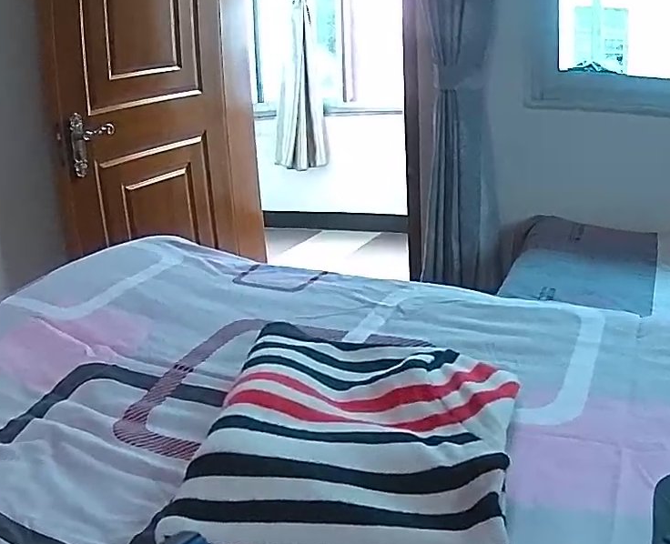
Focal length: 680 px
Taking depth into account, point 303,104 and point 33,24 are 2.3m apart.
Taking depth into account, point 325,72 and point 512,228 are 2.3m apart.
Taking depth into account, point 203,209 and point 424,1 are 1.1m apart.
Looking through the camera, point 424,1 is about 1.9m away.
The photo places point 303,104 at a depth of 4.0m.
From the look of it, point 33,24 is 1.9m from the camera.
